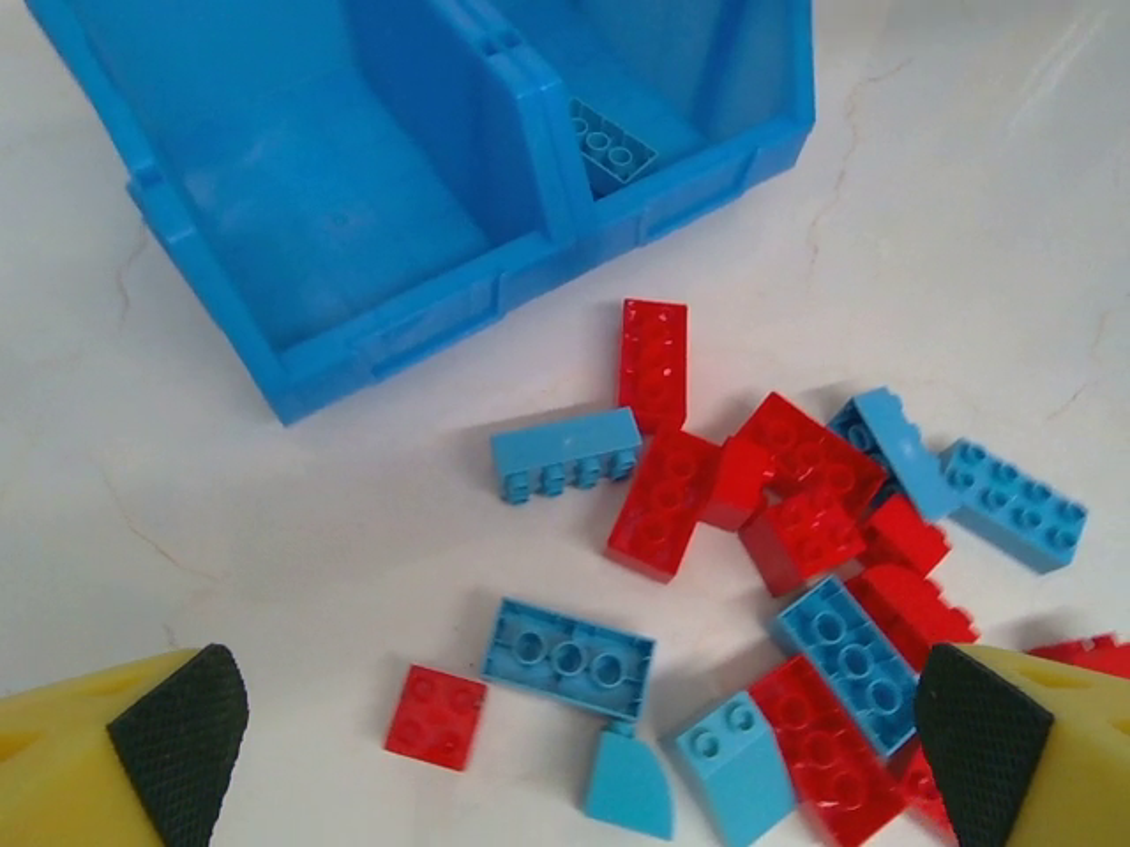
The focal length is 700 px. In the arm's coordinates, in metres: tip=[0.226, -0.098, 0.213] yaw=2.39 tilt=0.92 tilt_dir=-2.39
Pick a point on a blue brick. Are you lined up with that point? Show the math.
Blue brick: pixel (1026, 519)
Going straight down, the gripper lands at: (540, 742)
Gap right in the picture ≈ 0.218 m
Gap up in the picture ≈ 0.087 m
Picture right, in the arm's axes = (cos(yaw), sin(yaw)) = (cos(2.39), sin(2.39)) = (-0.731, 0.683)
Picture up, in the arm's axes = (-sin(yaw), cos(yaw)) = (-0.683, -0.731)
Move = gap right × picture right + gap up × picture up = 0.218 × (-0.731, 0.683) + 0.087 × (-0.683, -0.731) = (-0.219, 0.085) m
Target = tip + move = (0.226, -0.098) + (-0.219, 0.085) = (0.007, -0.013) m
Length of the move = √((-0.219)² + 0.085²) = 0.235 m
Lined up (within 0.02 m)? 0.235 ≥ 0.02, so no
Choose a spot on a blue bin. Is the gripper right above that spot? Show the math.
Blue bin: pixel (366, 175)
Going straight down, the gripper lands at: (540, 742)
Gap right in the picture ≈ -0.100 m
Gap up in the picture ≈ 0.291 m
Picture right, in the arm's axes = (cos(yaw), sin(yaw)) = (cos(2.39), sin(2.39)) = (-0.731, 0.683)
Picture up, in the arm's axes = (-sin(yaw), cos(yaw)) = (-0.683, -0.731)
Move = gap right × picture right + gap up × picture up = -0.100 × (-0.731, 0.683) + 0.291 × (-0.683, -0.731) = (-0.126, -0.281) m
Target = tip + move = (0.226, -0.098) + (-0.126, -0.281) = (0.100, -0.379) m
Length of the move = √((-0.126)² + (-0.281)²) = 0.308 m
Lined up (within 0.02 m)? 0.308 ≥ 0.02, so no
